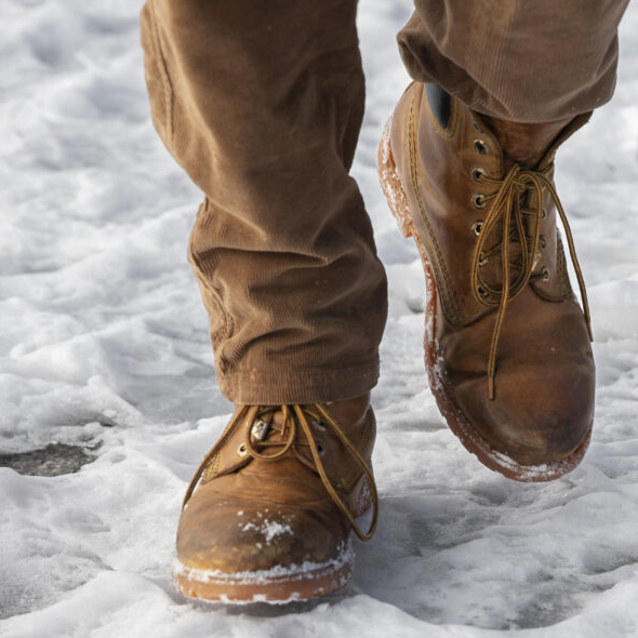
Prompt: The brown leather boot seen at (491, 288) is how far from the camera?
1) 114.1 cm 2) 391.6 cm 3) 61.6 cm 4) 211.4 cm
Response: 1

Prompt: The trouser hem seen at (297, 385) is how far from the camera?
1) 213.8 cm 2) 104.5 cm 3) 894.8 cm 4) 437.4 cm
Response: 2

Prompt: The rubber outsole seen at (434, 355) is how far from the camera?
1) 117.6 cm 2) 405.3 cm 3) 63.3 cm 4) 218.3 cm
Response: 1

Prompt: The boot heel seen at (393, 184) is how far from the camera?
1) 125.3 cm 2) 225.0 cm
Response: 1

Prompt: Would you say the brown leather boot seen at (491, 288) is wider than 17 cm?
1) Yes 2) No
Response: 2

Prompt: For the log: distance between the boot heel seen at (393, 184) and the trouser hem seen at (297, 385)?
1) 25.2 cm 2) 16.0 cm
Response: 1

